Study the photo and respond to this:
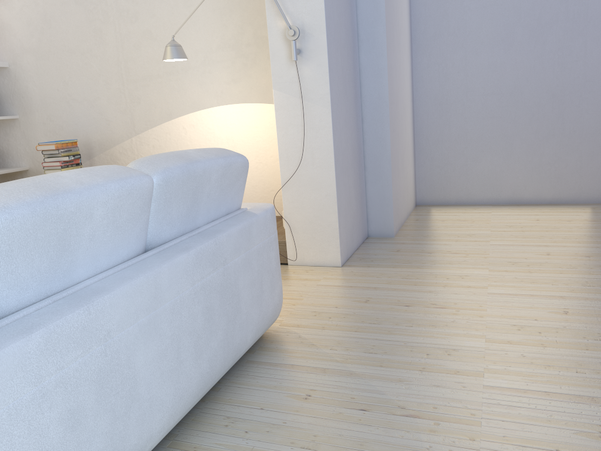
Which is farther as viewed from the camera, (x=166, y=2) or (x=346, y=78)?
(x=166, y=2)

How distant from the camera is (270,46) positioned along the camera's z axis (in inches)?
119

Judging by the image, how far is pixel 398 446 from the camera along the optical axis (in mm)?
1507

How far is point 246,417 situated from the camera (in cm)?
171

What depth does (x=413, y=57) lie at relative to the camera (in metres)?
4.55

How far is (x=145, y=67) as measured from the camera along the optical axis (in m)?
4.14

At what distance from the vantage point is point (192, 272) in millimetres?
1615

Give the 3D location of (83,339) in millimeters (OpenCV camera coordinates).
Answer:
(-497, 260, 1192)

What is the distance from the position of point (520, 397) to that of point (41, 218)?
4.97ft

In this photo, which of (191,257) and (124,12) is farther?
(124,12)

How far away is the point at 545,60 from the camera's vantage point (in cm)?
421

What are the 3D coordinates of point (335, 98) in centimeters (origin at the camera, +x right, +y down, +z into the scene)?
(20, -75, 305)

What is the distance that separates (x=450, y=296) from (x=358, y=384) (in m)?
0.94

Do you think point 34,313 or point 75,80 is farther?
point 75,80

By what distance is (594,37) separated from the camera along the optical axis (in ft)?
13.3

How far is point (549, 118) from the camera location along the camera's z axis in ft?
14.1

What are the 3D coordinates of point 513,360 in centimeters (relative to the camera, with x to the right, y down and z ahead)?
(79, 50, 193)

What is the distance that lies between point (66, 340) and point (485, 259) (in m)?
2.55

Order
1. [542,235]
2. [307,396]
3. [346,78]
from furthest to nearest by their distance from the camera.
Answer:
[542,235] → [346,78] → [307,396]

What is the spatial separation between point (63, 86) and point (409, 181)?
3.07 meters

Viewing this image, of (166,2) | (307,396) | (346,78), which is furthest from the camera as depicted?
(166,2)

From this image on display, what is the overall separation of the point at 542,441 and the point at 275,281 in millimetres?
1151

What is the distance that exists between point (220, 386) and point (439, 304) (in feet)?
3.76
